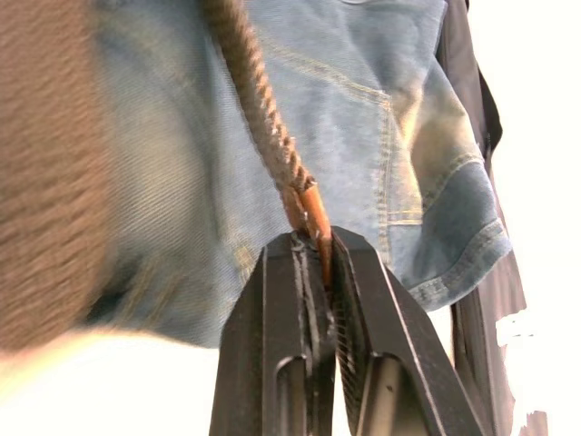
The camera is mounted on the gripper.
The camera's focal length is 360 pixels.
<question>From where this photo was taken, how far away is the spot at (461, 136)? In millimetres, please. Leave out the unit.</question>
<answer>311</answer>
<question>From the camera, how far is the spot at (119, 50)? In millimetres, please. Leave out the unit.</question>
<answer>119</answer>
<question>For this image, is the spot at (56, 389) less than 40 mm away from the camera? True or false?</question>
<answer>false</answer>
